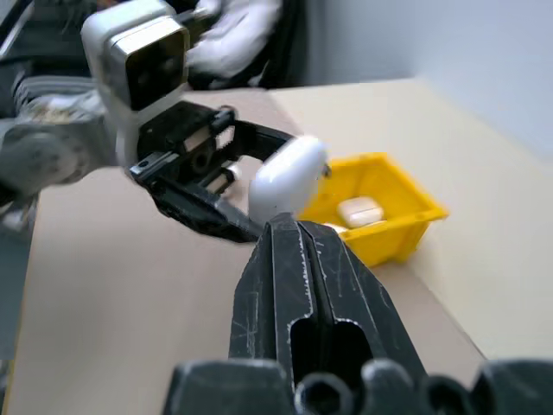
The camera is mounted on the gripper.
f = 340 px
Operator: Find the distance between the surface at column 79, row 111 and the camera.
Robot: 22.9 centimetres.
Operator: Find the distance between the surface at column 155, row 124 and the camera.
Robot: 20.8 centimetres.
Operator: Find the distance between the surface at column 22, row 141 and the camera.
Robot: 22.8 centimetres.
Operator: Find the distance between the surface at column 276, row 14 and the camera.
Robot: 103.4 centimetres.
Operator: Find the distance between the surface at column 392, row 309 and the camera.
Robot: 6.3 centimetres.
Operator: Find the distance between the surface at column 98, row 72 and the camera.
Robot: 18.4 centimetres.
